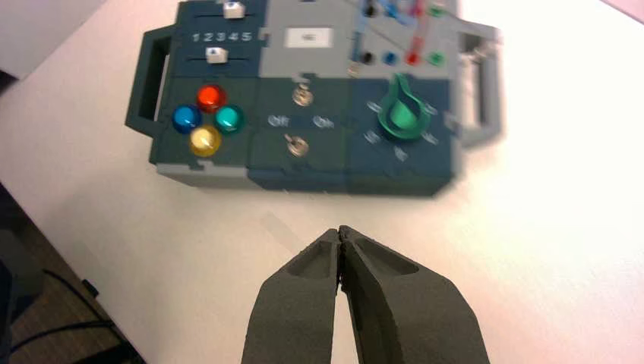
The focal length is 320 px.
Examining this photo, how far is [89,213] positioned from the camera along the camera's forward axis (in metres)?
0.43

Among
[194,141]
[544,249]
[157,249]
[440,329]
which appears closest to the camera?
[440,329]

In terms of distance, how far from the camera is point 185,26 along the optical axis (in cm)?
37.2

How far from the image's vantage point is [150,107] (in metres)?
0.37

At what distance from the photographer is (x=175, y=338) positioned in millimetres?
381

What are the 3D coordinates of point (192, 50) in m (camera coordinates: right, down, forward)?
(-0.144, -0.147, 0.363)

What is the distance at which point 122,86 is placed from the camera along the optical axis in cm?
46.7

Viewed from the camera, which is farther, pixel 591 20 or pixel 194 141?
pixel 591 20

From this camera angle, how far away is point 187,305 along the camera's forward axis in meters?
0.39

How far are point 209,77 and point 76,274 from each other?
324 millimetres

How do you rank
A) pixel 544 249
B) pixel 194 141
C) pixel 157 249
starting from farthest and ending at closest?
1. pixel 157 249
2. pixel 544 249
3. pixel 194 141

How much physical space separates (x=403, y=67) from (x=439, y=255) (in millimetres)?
214

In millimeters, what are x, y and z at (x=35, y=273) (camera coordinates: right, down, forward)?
(-266, 88, 299)

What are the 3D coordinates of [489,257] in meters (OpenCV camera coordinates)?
(0.194, 0.089, 0.369)

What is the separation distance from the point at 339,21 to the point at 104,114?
35.6 cm

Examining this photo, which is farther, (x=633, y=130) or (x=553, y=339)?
(x=633, y=130)

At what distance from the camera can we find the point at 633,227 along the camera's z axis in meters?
0.36

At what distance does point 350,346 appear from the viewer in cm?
36.0

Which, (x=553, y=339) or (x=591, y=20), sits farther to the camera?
(x=591, y=20)

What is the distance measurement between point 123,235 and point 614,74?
65.7cm

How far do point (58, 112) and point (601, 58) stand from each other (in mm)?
747

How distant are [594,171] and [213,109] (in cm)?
44.3

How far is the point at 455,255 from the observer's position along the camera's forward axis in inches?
14.67
